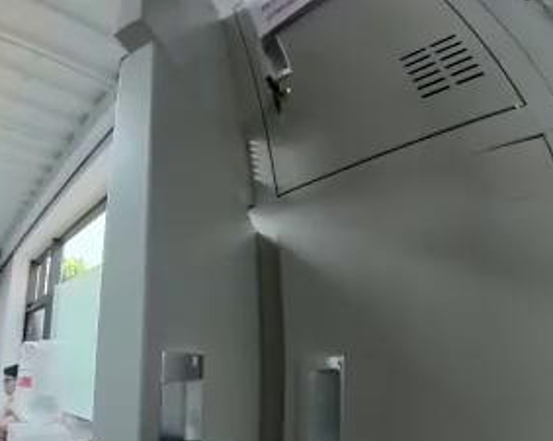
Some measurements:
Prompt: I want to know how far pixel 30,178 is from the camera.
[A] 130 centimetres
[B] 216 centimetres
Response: [B]

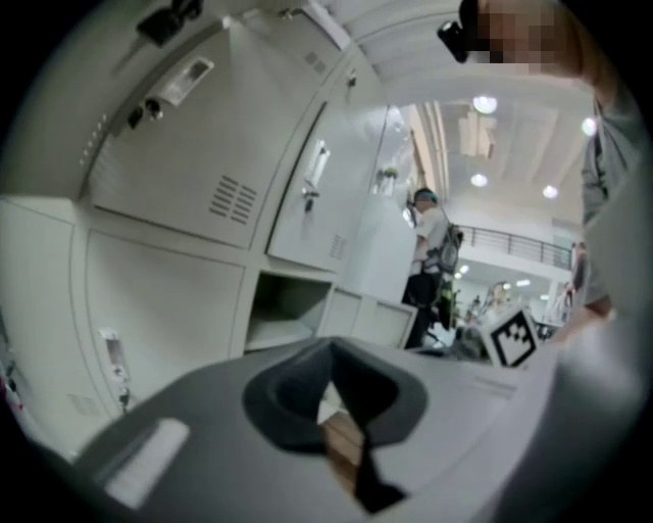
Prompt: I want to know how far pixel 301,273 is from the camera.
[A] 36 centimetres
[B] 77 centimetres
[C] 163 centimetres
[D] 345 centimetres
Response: [A]

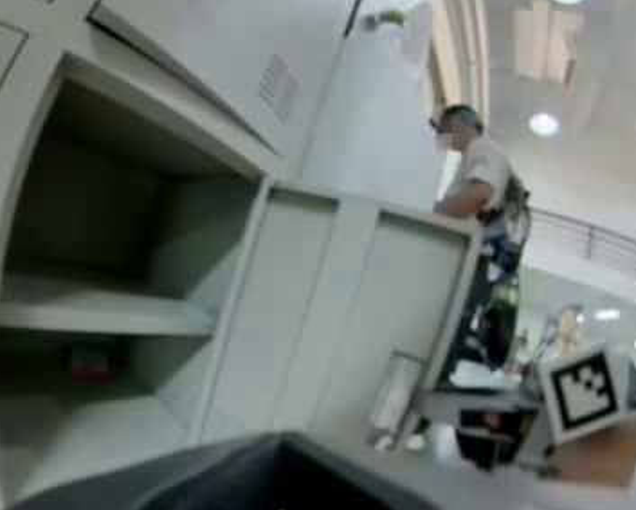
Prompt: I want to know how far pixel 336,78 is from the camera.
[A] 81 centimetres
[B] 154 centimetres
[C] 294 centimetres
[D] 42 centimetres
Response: [D]

